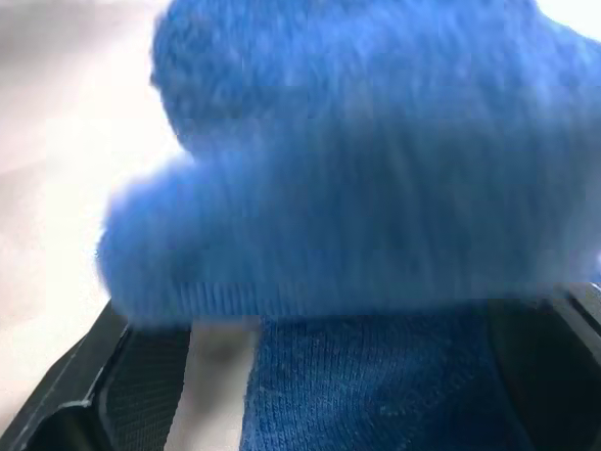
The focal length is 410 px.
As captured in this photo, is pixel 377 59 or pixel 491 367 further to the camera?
pixel 491 367

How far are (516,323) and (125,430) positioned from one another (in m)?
0.072

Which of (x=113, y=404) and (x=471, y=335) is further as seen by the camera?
(x=471, y=335)

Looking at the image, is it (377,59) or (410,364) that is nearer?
(377,59)

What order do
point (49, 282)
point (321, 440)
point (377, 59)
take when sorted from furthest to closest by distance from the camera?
point (49, 282) → point (321, 440) → point (377, 59)

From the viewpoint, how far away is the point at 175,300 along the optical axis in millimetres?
57

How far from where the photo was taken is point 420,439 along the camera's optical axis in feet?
0.257

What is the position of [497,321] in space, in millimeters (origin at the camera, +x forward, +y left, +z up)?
(81, -40, -20)

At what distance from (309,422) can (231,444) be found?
0.059 feet

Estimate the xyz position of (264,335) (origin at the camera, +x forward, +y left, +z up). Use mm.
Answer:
(90, 8, -25)

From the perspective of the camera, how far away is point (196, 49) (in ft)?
0.203

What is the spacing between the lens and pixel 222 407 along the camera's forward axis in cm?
8.8

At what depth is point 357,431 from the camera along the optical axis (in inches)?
3.12

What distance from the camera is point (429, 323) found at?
0.087 m

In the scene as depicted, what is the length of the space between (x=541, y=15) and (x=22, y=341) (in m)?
0.125

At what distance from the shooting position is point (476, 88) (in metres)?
0.056

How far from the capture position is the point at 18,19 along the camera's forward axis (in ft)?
0.623

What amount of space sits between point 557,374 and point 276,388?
0.052 m

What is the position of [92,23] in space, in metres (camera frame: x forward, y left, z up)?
(0.187, 0.097, 0.094)

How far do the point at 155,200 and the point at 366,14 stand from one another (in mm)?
42

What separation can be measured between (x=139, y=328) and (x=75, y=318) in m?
0.043

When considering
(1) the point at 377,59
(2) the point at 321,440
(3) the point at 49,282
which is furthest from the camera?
(3) the point at 49,282

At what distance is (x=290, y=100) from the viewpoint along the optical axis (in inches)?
2.25
